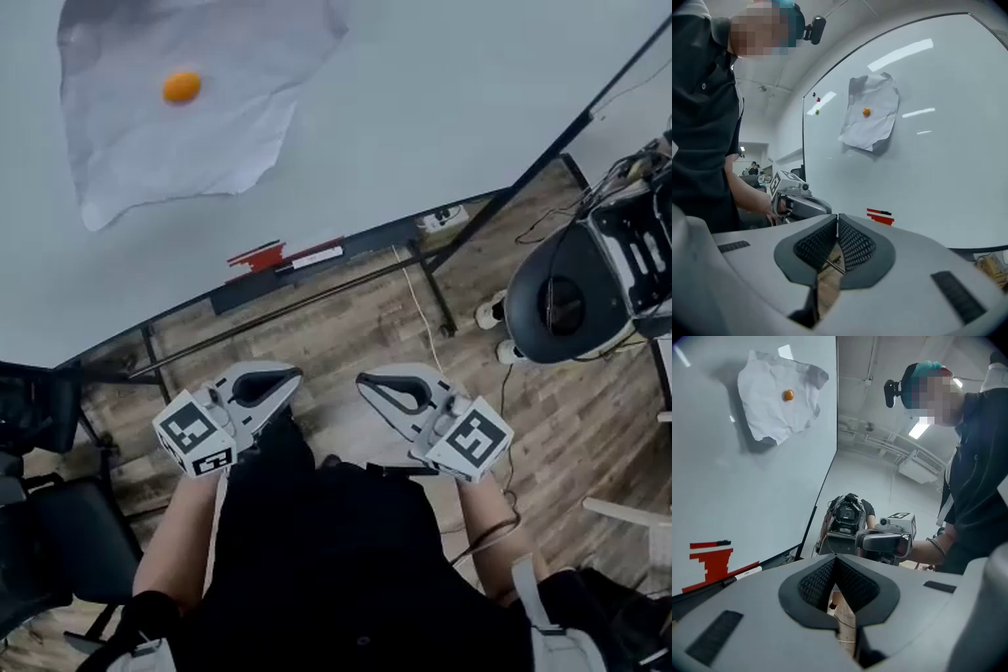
**Can you tell how far the surface at (749,492) is from the camera (m)? Just the number.**
0.172

**What's the camera depth reading for the surface at (753,527) (m)? Just the number.**
0.207

**Judging by depth only, is the surface at (773,478) nearer to the viewer than the surface at (888,500)? (Y/N)**
Y

**From this vantage point, how far off is the surface at (901,527) (m)? Just the number.**
0.214

**Depth to the surface at (840,443), please. (in m) Just the number.**
2.532

**Depth estimate for the surface at (883,475), please. (in m) Just the number.**
2.558

